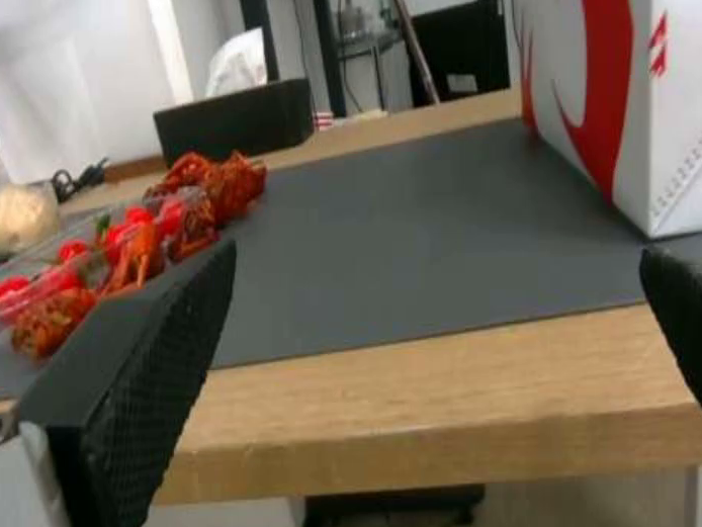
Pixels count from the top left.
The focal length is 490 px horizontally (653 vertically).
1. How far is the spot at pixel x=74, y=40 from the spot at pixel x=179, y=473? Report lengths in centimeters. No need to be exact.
Around 90 centimeters.
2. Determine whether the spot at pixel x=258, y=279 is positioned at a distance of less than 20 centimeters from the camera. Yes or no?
No.
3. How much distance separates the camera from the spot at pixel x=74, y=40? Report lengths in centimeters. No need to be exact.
Around 93 centimeters.
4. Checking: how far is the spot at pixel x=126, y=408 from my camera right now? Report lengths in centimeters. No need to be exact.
Around 8 centimeters.
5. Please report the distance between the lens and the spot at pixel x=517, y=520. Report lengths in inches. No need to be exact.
Around 45 inches.
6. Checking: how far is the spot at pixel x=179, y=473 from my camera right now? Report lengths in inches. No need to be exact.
Around 9 inches.
